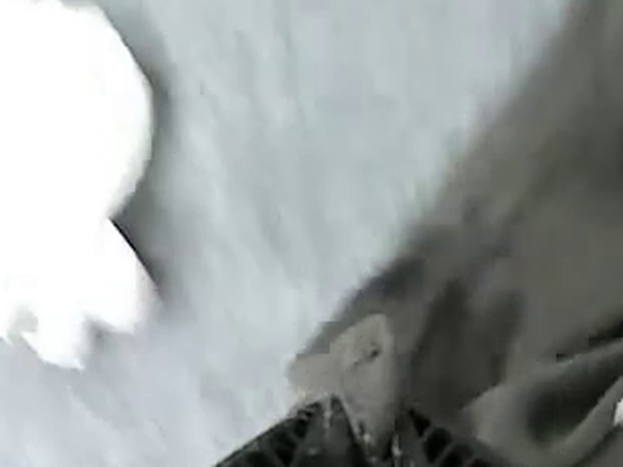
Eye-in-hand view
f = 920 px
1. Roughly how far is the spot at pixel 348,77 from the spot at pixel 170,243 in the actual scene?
7.7 centimetres.
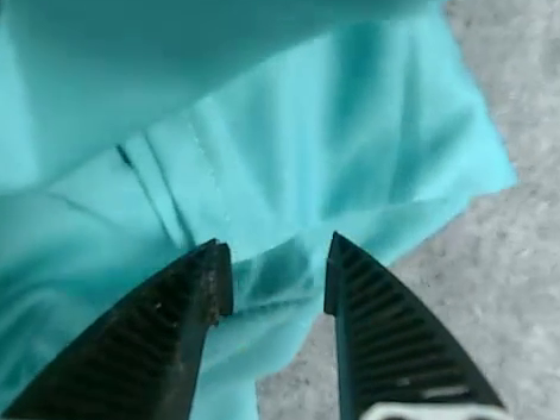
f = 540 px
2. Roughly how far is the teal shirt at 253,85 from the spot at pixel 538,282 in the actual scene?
10.1 centimetres.
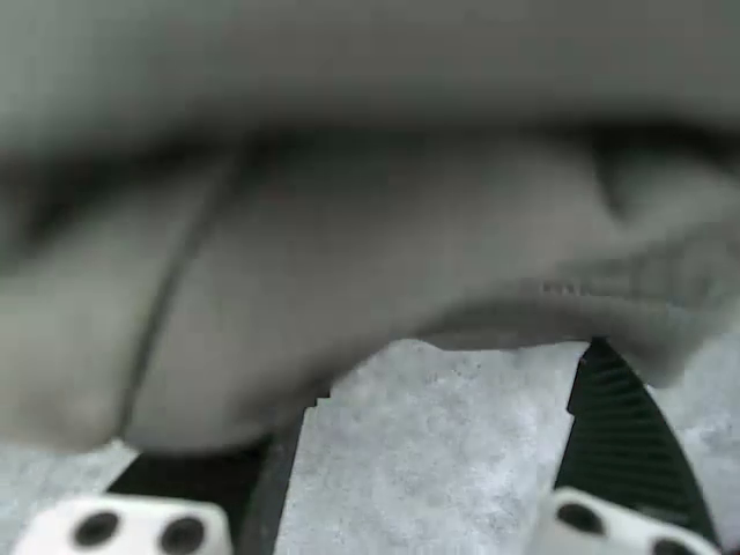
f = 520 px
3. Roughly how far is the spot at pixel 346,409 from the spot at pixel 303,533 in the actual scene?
7.5 centimetres.
